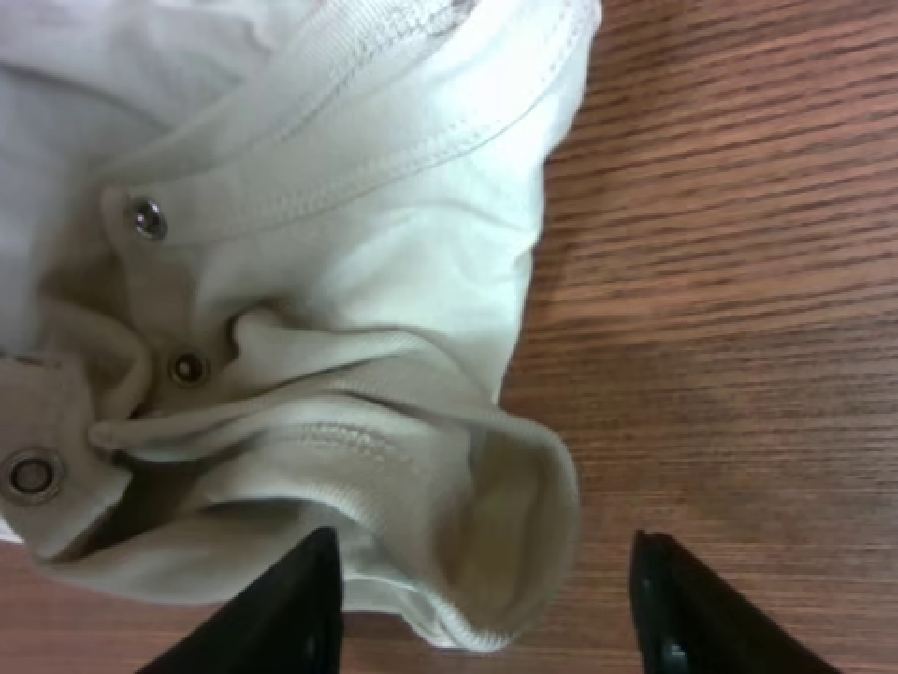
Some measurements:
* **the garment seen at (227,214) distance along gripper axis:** 4.9 cm
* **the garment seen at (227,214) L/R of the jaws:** left
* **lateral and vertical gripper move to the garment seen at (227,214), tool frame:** left: 5.6 cm; up: 4.3 cm
